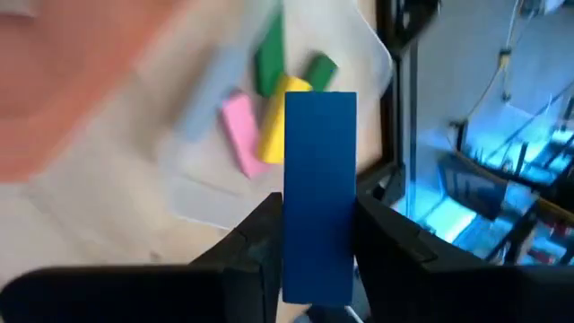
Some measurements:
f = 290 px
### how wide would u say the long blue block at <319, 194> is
Approximately 1 in.

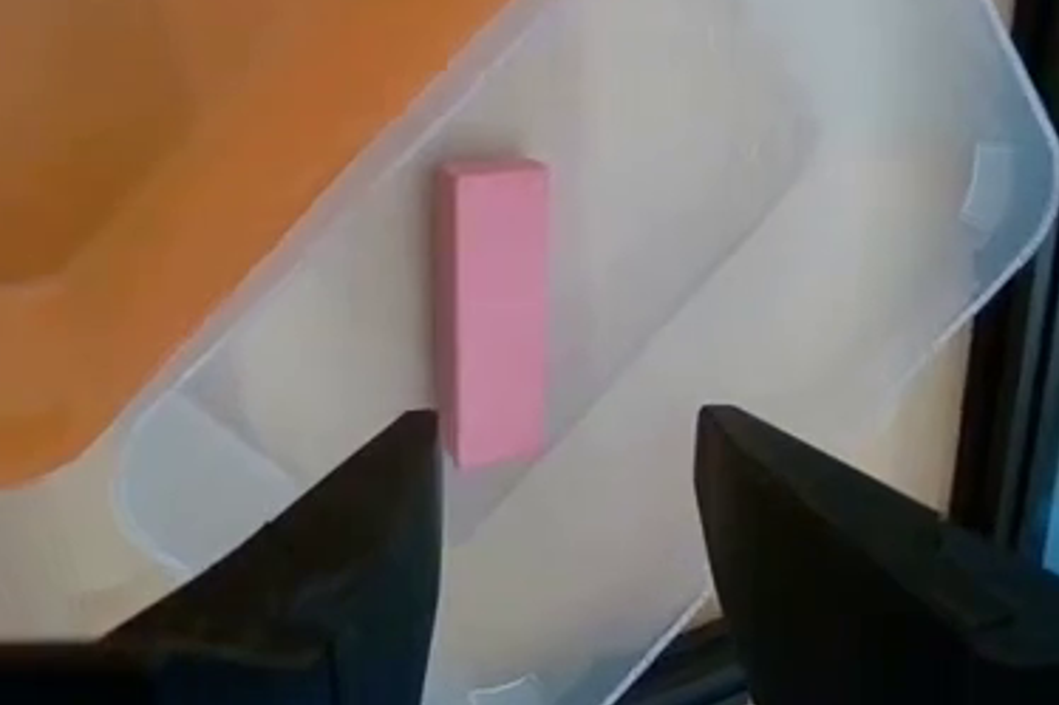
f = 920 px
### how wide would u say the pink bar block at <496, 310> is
Approximately 1 in.

